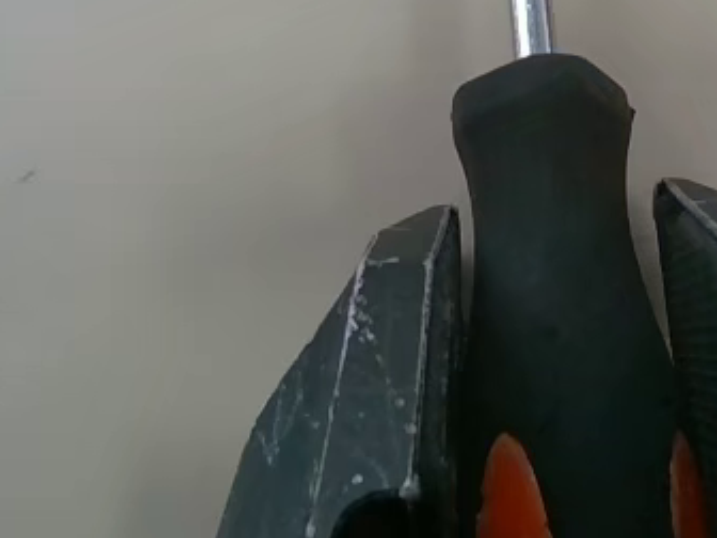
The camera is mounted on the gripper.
**which is deeper the spot at pixel (327, 33) or the spot at pixel (536, 156)**
The spot at pixel (327, 33)

**Find out if the spot at pixel (323, 13) is farther than 20 centimetres from the camera**
Nope

**For this image, is the spot at pixel (617, 381) less than 10 centimetres away from the camera?**
Yep

**Is the spot at pixel (297, 120) less than 22 centimetres away from where the picture was taken?**
Yep

**Along the viewing direction, how far away is the spot at pixel (385, 52)? Report lengths in centimeters.**
12 centimetres

**Where along the depth axis is the spot at pixel (628, 370), counting from the camera? Report lengths in centimeters.**
8 centimetres

